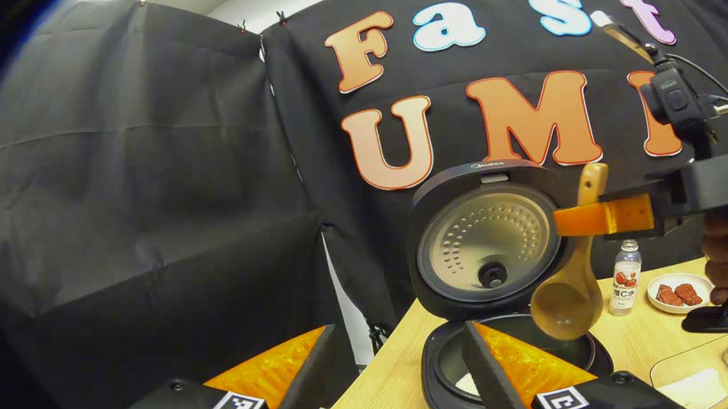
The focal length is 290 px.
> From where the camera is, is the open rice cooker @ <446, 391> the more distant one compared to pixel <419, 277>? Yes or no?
no
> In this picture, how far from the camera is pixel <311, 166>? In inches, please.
approx. 41.2in
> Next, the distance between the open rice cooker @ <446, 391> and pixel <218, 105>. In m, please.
approx. 1.004m
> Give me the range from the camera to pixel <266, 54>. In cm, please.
approx. 103.4cm
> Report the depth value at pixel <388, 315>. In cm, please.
approx. 110.7cm
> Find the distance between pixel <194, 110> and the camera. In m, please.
approx. 0.716m
